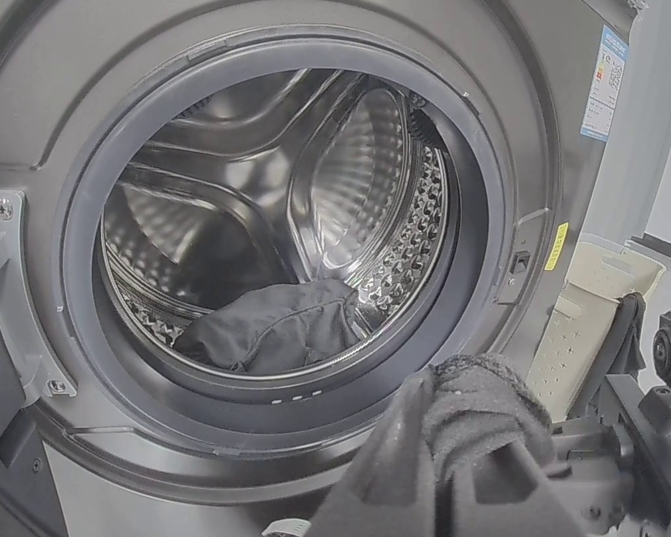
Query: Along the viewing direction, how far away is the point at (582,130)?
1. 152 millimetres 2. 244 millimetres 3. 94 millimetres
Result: 2
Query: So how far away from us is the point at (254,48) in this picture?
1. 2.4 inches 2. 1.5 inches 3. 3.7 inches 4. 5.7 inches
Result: 4
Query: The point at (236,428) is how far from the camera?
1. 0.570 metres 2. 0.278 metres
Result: 2
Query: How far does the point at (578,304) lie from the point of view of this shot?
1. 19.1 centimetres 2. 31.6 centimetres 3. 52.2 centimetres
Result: 3
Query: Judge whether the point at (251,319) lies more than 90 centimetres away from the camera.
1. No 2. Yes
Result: 1
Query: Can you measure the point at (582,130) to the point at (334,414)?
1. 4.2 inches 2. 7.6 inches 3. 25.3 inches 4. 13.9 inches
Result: 4
